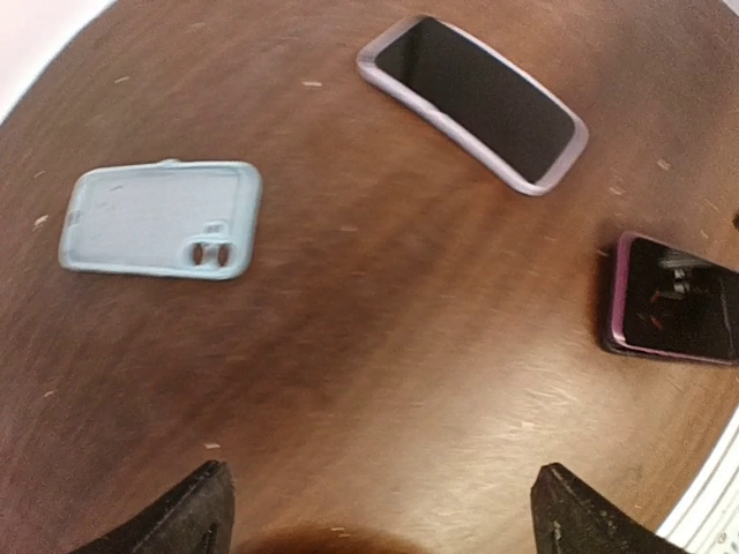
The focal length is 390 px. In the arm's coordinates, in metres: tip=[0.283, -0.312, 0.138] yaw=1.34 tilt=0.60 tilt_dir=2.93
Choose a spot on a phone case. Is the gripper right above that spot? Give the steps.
Phone case: pixel (170, 218)
Spot straight below the gripper: (386, 418)
Gap right in the picture ≈ -0.143 m
Gap up in the picture ≈ 0.122 m
Picture right, in the arm's axes = (cos(yaw), sin(yaw)) = (cos(1.34), sin(1.34)) = (0.229, 0.973)
Picture up, in the arm's axes = (-sin(yaw), cos(yaw)) = (-0.973, 0.229)
Move = gap right · picture right + gap up · picture up = -0.143 · (0.229, 0.973) + 0.122 · (-0.973, 0.229) = (-0.151, -0.111) m
Target = tip + move = (0.283, -0.312) + (-0.151, -0.111) = (0.132, -0.423) m
Length of the move = √((-0.151)² + (-0.111)²) = 0.187 m
Lined up (within 0.02 m)? 0.187 ≥ 0.02, so no
